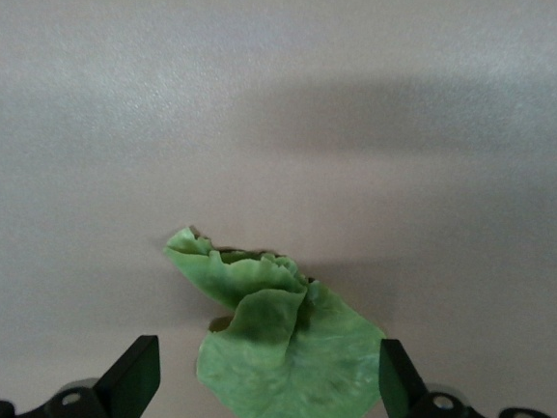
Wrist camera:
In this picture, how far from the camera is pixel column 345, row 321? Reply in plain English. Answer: It's roughly 18.6 cm from the lens.
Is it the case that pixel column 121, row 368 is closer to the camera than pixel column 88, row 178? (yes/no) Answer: Yes
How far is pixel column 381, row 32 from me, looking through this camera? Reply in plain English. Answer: Around 16.0 cm.
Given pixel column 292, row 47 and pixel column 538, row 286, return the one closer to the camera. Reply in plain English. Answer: It's pixel column 292, row 47.
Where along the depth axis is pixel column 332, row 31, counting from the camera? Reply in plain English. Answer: It's about 16.0 cm away.
